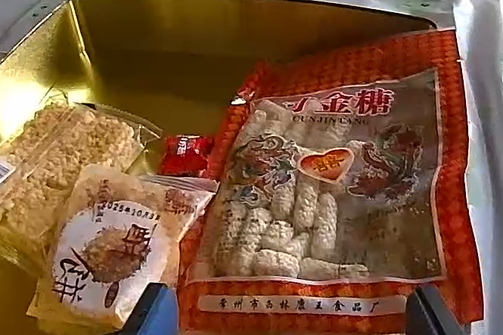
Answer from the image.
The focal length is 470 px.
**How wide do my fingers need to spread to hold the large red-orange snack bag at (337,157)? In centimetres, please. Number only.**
11.7

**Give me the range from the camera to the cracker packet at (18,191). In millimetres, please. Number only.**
219

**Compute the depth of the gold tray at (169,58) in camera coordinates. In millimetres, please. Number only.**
329

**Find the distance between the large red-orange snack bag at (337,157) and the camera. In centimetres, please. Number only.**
22.7

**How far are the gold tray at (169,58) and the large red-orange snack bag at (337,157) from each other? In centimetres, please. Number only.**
17.0

